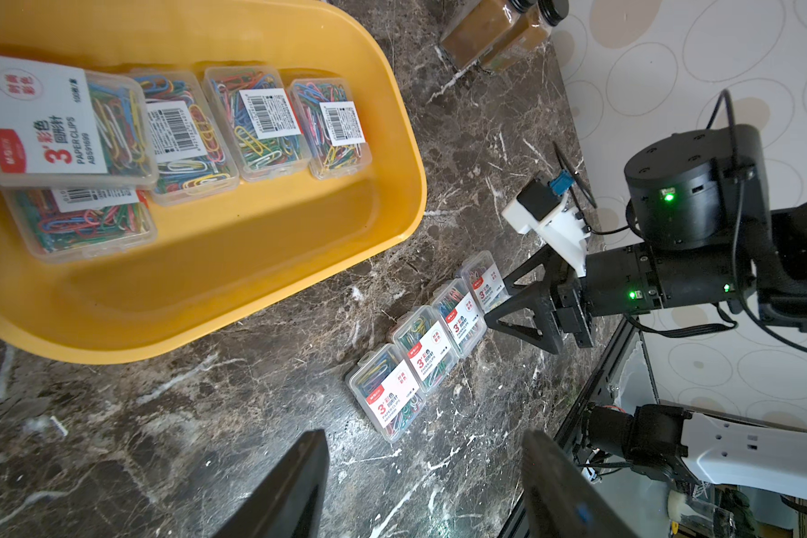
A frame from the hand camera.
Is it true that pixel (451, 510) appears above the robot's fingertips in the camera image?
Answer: Nope
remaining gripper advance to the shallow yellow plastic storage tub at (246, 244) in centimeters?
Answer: Around 15 cm
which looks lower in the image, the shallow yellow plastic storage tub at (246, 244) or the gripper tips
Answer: The gripper tips
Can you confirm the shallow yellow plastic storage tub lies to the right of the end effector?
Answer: Nope
